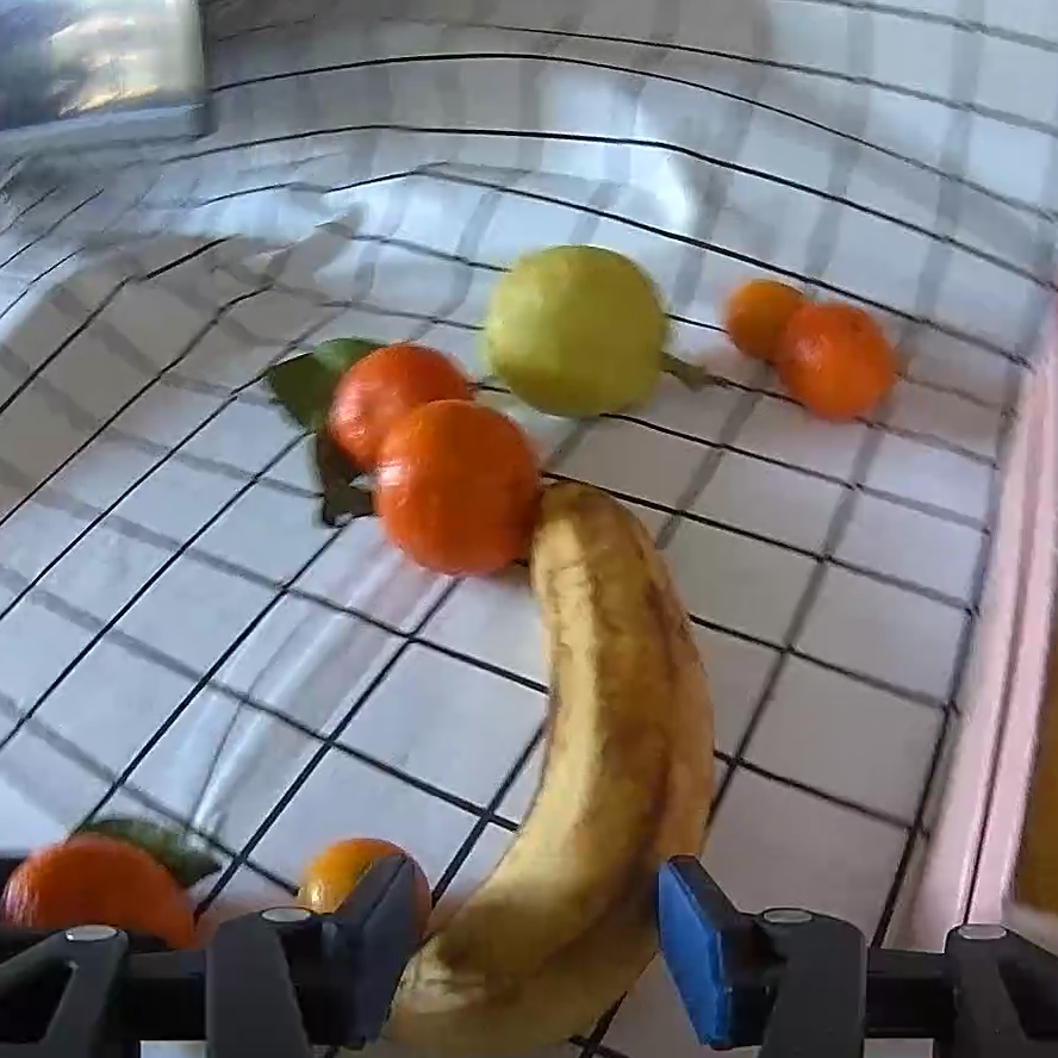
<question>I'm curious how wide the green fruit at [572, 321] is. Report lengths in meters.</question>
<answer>I'd estimate 0.059 m.</answer>
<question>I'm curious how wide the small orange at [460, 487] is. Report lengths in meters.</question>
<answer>I'd estimate 0.044 m.</answer>
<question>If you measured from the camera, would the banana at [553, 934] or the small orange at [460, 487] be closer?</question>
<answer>The closer one is the banana.</answer>
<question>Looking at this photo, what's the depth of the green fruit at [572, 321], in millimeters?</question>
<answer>Somewhere near 266 mm.</answer>
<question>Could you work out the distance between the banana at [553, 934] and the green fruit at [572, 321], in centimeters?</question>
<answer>Roughly 19.1 cm in a straight line.</answer>
